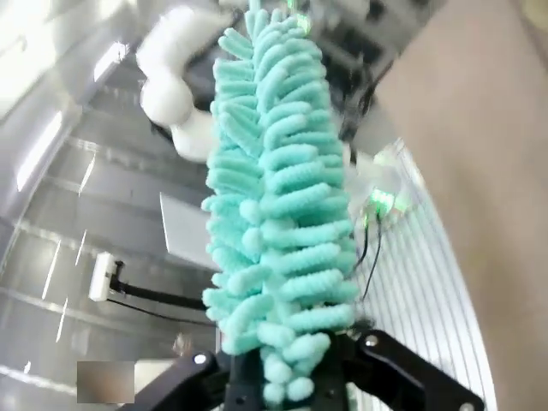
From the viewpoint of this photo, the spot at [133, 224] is 2.99 metres away.
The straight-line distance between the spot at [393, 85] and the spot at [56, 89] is 3.29 metres.
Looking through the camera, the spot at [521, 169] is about 0.42 metres away.
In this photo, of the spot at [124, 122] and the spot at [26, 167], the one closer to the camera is the spot at [26, 167].
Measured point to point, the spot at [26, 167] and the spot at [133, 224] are 1.31 metres apart.
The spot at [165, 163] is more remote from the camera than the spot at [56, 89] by 1.15 metres.
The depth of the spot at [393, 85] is 0.78 metres.
